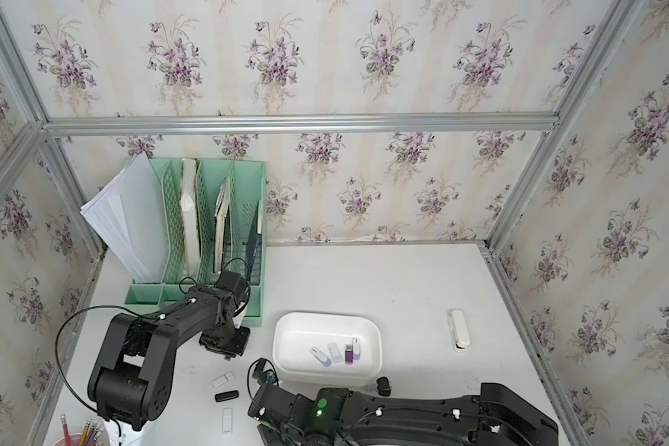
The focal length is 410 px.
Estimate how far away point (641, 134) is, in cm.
78.8
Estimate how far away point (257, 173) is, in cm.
107.5
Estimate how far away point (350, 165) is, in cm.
109.8
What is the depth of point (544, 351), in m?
1.059
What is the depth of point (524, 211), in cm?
115.4
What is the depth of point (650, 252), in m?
0.776
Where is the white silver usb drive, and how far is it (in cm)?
(202, 405), 91.3 cm
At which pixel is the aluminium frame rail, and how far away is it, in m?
(542, 121), 0.968 m
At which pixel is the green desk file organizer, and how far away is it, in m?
(211, 218), 1.001 m
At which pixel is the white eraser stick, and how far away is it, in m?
(460, 333), 1.005 m
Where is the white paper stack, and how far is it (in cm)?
(130, 213), 96.6 cm
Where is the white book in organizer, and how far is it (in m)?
(189, 190), 0.966 m
